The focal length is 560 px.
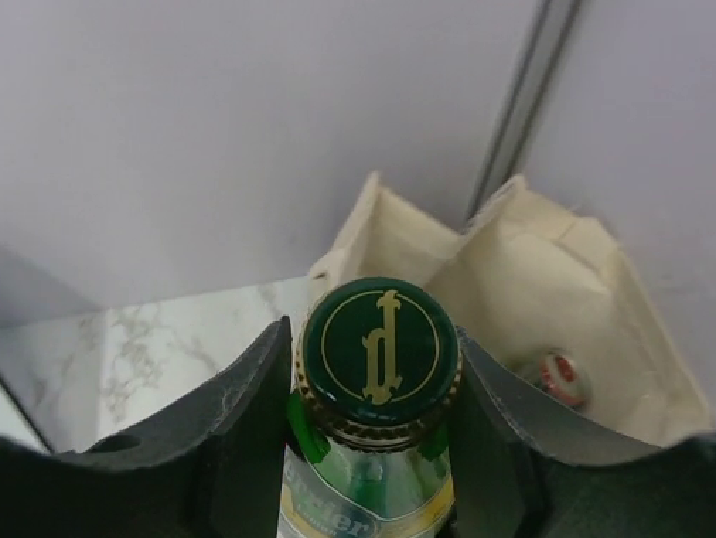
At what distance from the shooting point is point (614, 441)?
7.2 centimetres

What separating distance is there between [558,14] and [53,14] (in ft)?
1.163

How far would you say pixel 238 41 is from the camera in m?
0.400

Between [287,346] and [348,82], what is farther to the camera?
[348,82]

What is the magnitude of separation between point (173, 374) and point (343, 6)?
0.424 metres

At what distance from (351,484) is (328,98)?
0.389 m

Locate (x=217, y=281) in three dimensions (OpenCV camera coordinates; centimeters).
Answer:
(-16.5, 1.4, 65.8)

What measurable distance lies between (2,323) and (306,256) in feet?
1.143

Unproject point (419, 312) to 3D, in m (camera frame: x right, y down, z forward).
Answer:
(0.014, 0.009, 0.121)

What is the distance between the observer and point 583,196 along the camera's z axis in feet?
1.496

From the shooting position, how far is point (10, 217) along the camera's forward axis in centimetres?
49.8

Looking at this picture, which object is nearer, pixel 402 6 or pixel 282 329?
pixel 282 329

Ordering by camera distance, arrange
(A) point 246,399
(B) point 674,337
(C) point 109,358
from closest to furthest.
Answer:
1. (A) point 246,399
2. (B) point 674,337
3. (C) point 109,358

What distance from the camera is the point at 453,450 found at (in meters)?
0.108

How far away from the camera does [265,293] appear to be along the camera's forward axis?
676 mm

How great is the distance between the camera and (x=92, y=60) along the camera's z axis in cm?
38.8

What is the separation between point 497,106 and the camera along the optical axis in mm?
511

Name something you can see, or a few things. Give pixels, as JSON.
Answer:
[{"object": "green glass bottle", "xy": [372, 414]}]
